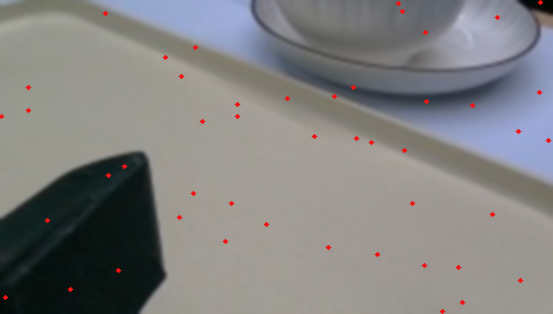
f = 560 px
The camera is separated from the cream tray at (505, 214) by 219 mm.
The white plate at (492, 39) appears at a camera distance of 335 mm.
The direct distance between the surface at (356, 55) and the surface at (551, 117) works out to 114 mm.
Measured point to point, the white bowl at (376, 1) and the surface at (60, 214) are 222 mm apart.
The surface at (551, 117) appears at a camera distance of 288 mm.
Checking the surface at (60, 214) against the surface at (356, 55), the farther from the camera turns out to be the surface at (356, 55).
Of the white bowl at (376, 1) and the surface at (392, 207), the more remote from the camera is the white bowl at (376, 1).
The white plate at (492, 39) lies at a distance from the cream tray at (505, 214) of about 158 mm.
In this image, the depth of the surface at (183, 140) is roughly 271 mm.
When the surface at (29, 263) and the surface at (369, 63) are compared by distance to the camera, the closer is the surface at (29, 263).
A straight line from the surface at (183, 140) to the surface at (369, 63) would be 104 mm long.
